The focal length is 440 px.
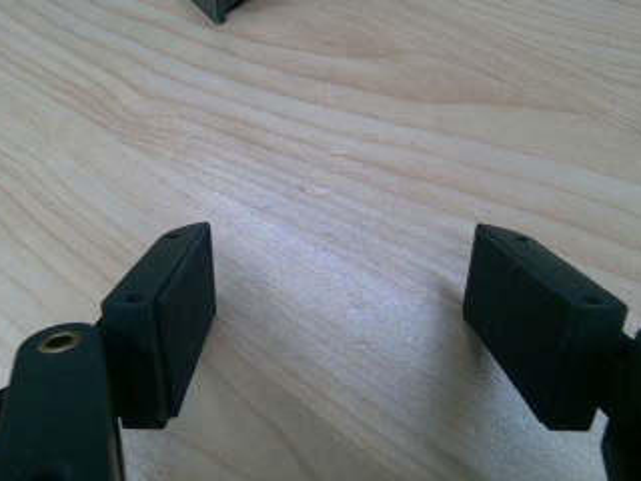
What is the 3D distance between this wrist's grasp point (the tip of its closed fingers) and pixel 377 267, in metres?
0.010

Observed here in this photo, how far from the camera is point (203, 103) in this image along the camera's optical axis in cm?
13.8

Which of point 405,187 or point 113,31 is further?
point 113,31

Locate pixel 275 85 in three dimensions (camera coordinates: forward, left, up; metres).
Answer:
(0.143, 0.015, 0.051)

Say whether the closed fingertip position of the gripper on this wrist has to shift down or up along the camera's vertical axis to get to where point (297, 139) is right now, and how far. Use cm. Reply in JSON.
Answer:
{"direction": "up", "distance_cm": 3.7}

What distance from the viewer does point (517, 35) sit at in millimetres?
160

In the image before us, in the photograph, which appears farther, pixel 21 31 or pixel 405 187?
pixel 21 31

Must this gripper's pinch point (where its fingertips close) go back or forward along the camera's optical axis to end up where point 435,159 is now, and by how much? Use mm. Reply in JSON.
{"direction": "forward", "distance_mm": 18}

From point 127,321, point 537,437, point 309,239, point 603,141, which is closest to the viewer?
point 127,321

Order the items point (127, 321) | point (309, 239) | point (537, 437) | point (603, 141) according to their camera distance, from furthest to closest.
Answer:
point (603, 141), point (309, 239), point (537, 437), point (127, 321)

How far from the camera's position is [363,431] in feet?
0.308

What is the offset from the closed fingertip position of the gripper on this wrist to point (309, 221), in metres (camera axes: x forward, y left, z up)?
(0.006, 0.008, 0.012)

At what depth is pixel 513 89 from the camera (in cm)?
14.6

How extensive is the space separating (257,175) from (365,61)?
6.0 centimetres

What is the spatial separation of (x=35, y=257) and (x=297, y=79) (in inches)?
3.74

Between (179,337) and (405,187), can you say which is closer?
(179,337)

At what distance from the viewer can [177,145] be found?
0.130m

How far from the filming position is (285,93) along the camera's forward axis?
14.1cm

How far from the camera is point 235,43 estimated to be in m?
0.153

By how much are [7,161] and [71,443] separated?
4.45 inches

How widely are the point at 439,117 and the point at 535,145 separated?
0.098ft

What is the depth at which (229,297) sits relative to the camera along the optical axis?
10.7 centimetres

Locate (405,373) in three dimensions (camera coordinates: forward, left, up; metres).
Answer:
(0.100, -0.019, -0.030)

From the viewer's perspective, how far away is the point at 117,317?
0.062 meters

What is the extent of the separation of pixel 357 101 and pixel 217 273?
0.072m

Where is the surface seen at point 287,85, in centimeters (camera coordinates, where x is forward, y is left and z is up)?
(14.3, 1.1, 5.1)

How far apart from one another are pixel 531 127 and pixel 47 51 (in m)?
0.165
